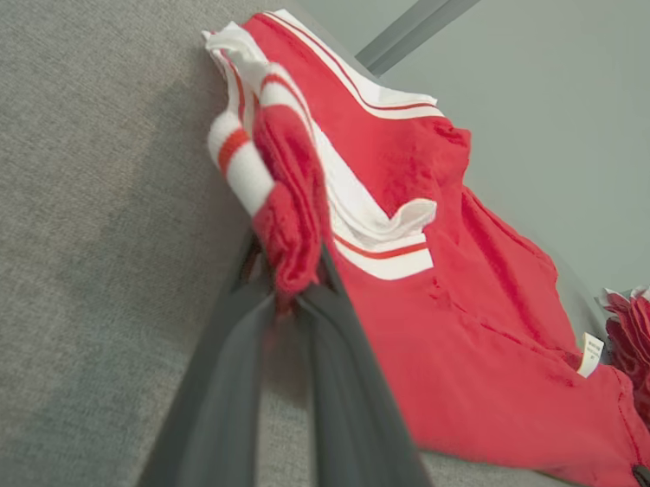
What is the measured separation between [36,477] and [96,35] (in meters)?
0.155

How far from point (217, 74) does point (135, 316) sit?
127 mm

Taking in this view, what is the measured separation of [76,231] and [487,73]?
71.8 centimetres

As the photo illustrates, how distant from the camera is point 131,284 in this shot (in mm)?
132

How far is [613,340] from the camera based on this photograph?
502 mm

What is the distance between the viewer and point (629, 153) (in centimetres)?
81.1

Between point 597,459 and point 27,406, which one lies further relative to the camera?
point 597,459

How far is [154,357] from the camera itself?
13.1 cm

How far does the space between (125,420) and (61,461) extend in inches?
0.74

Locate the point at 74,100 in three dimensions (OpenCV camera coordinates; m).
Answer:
(-0.089, -0.051, 0.137)

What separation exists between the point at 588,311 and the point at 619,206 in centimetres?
51.3

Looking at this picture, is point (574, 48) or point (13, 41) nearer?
point (13, 41)

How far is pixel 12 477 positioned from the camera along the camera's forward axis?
97 millimetres

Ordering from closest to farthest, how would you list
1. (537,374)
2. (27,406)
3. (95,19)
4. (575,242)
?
(27,406), (95,19), (537,374), (575,242)

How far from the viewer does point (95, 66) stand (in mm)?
148

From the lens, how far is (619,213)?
0.936 m

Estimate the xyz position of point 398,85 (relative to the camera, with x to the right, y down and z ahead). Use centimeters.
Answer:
(12.6, -26.9, 71.6)

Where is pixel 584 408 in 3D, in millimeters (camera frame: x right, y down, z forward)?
(187, 119, 337)

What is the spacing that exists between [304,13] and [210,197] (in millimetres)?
222

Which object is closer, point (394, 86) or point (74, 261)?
point (74, 261)

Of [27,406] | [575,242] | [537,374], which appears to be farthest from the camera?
[575,242]

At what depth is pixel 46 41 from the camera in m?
0.136

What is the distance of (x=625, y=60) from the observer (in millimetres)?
671
